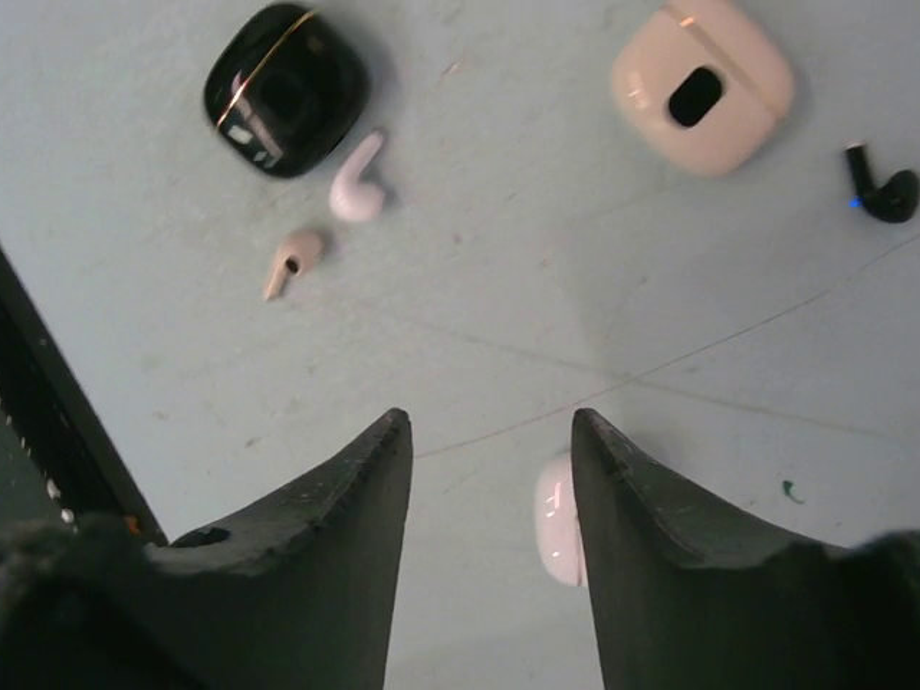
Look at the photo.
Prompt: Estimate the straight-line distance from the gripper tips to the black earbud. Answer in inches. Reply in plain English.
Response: The distance from the fingertips to the black earbud is 6.3 in.

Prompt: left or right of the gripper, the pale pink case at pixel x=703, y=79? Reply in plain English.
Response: With the gripper as reference, the pale pink case at pixel x=703, y=79 sits to the right.

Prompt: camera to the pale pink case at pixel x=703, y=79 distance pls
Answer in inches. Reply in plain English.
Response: The distance from the camera to the pale pink case at pixel x=703, y=79 comes out to 7.3 in.

